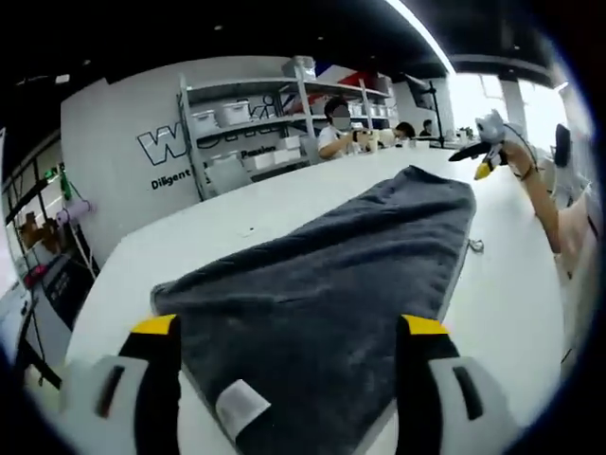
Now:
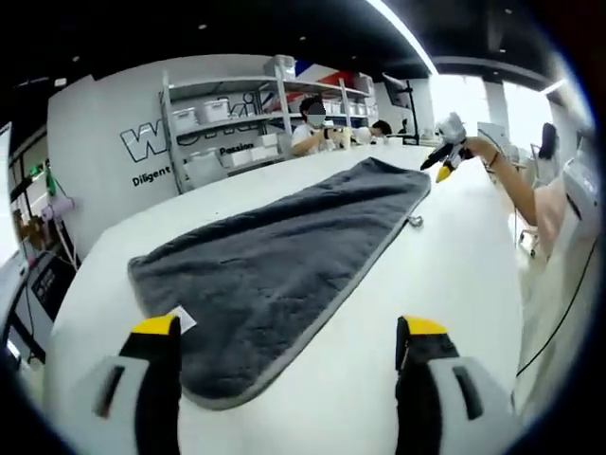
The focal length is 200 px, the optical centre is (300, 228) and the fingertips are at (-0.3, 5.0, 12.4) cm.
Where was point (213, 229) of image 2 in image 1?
[255, 254]
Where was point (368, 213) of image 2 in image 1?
[432, 236]
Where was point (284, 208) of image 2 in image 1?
[338, 227]
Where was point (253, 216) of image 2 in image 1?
[303, 238]
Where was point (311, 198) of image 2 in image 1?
[368, 216]
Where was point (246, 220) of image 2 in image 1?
[295, 243]
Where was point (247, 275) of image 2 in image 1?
[314, 323]
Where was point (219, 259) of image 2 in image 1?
[273, 298]
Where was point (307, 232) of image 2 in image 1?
[370, 261]
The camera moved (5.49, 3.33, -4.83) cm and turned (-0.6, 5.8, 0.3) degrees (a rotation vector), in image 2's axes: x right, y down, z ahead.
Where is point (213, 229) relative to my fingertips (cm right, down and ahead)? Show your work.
Same point in image 1: (255, 254)
Lens distortion: small
With the camera's turn undone = (255, 254) rotated by (0.6, -5.8, -0.3) degrees = (233, 253)
Shift in y = 253 - 229 = 24 px
Pixels from centre = 253 - 228 = 25 px
Depth = (focal length × move down - pixels from centre × move ahead) / shift = (200 × 3.33 - 25 × (-4.83)) / 24 = (666 - (-120.75)) / 24 = 786.75 / 24 = 32.8 cm
Right of the camera ≈ -15.2 cm
Down from the camera ≈ 0.2 cm
From the fingertips = (right, down, depth) - fingertips = (-15.2, 0.2, 32.8) - (-0.3, 5.0, 12.4) = (-14.9, -4.8, 20.4) cm
Between the fingers? no
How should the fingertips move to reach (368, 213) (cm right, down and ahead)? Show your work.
Same point in image 1: (432, 236)
Lens distortion: too large to triangulate
Depth by eye ≈ 32.5 cm
Right of the camera ≈ 11.7 cm
Down from the camera ≈ -2.5 cm
From the fingertips = (right, down, depth) - fingertips = (11.7, -2.5, 32.5) - (-0.3, 5.0, 12.4) = (12.0, -7.5, 20.1) cm
Between the fingers? no
